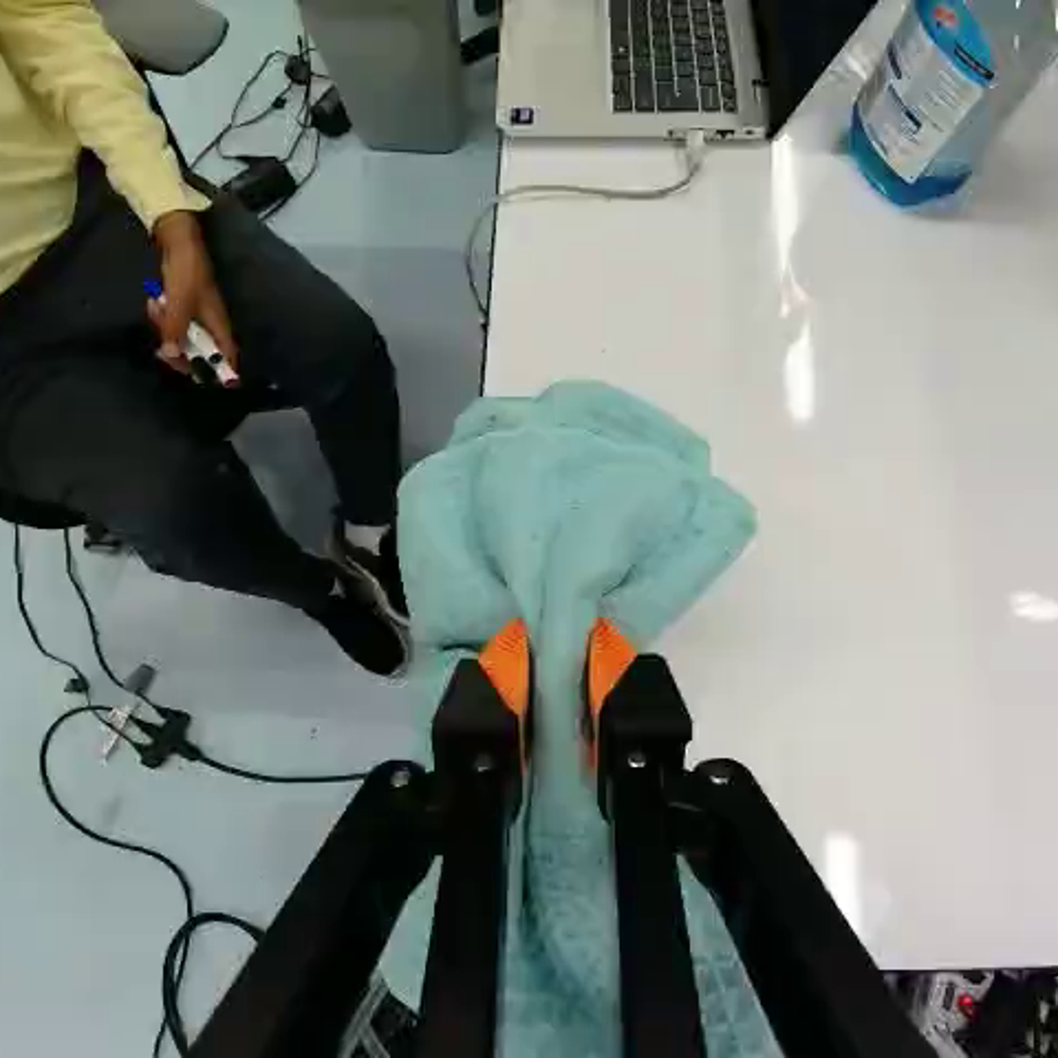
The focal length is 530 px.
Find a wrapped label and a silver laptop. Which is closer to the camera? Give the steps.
Wrapped label: at (924, 93), depth: about 35.2 cm
Silver laptop: at (578, 76), depth: about 43.8 cm
Compare the depths: 35.2 < 43.8
Closer: wrapped label
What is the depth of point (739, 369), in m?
0.378
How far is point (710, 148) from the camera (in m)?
0.432
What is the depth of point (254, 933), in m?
0.965
